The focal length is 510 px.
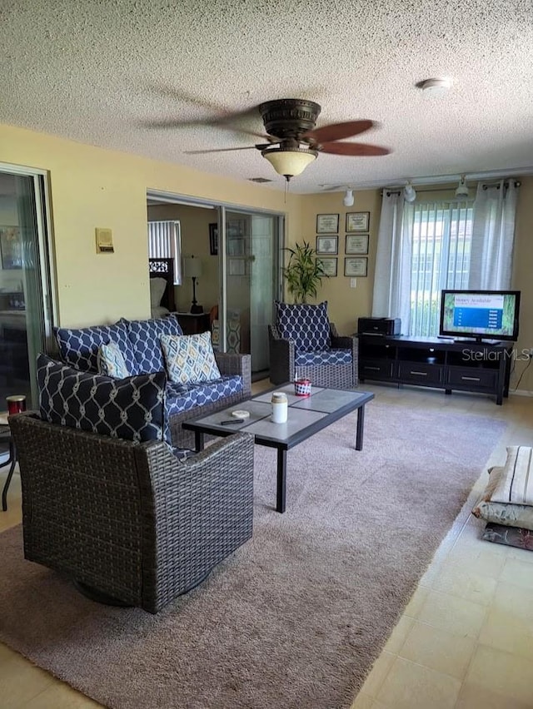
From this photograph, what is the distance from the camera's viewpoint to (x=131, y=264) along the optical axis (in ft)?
14.8

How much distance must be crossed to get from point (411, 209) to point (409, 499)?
4028 mm

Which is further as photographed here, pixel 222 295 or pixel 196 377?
pixel 222 295

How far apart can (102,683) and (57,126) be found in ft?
11.0

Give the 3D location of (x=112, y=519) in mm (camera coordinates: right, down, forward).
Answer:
(-590, 634, 1951)

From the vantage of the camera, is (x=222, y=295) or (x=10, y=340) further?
(x=222, y=295)

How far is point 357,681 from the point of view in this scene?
1.73m

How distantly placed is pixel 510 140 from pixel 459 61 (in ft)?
5.89

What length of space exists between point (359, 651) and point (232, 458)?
90cm

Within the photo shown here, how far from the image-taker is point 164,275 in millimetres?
7406

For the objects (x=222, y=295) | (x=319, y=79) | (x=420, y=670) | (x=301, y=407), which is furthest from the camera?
(x=222, y=295)

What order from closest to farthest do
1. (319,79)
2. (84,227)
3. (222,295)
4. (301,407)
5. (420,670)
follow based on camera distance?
1. (420,670)
2. (319,79)
3. (301,407)
4. (84,227)
5. (222,295)

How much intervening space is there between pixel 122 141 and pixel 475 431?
375cm

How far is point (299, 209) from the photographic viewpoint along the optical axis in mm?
6879

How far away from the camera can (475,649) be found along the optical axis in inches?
74.0

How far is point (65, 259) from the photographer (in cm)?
395

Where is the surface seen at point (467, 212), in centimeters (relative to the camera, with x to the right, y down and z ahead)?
(226, -159, 570)

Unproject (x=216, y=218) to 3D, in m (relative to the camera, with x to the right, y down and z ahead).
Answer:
(-0.60, -1.66, 6.19)

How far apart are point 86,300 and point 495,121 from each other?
3281 mm

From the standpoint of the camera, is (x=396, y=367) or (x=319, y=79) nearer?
(x=319, y=79)

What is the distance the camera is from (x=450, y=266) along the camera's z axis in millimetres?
5859

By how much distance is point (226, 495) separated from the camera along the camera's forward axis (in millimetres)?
2270

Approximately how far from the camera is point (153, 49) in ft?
7.38
